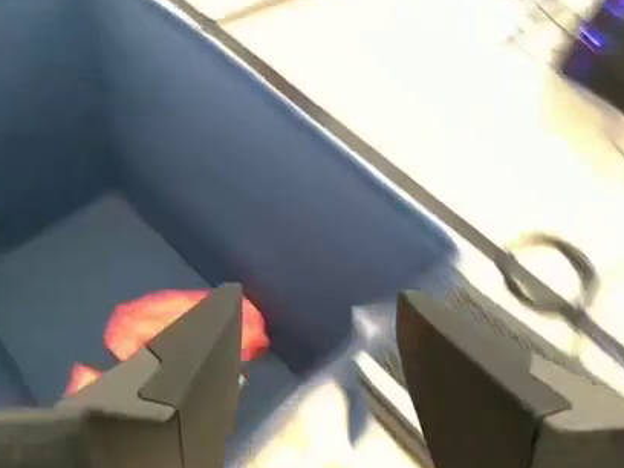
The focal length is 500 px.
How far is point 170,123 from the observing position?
0.42 m

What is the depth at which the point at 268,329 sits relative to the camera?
0.48 m

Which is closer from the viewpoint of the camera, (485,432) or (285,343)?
(485,432)

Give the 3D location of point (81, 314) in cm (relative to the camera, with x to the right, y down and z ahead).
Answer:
(-23.0, 8.0, 47.9)

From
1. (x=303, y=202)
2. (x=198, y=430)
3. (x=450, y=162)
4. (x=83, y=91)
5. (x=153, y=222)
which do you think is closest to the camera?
(x=198, y=430)

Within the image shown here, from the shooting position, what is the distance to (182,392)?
2.38 inches

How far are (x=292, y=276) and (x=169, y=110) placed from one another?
0.576ft

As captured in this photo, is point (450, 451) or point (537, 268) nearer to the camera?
point (450, 451)

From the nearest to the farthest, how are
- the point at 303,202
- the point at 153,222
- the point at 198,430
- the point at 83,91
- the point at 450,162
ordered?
the point at 198,430
the point at 303,202
the point at 83,91
the point at 153,222
the point at 450,162

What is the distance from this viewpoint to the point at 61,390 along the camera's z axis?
1.427 feet

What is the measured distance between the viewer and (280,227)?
39.5 centimetres

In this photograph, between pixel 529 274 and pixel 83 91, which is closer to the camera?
pixel 83 91

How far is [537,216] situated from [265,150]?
18.04 inches

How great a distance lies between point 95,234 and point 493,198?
1.667 ft

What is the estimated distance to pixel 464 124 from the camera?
76.6cm

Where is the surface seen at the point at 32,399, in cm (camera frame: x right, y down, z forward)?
(-24.8, 14.7, 42.4)

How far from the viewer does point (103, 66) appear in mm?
439

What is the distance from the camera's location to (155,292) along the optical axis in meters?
0.51

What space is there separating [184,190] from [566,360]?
1.455ft

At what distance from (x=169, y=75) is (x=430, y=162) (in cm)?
42.0

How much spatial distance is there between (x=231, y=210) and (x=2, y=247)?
259mm

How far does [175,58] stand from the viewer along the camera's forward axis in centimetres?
37.8

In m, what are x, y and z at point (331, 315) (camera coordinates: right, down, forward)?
(0.015, 0.066, 0.408)
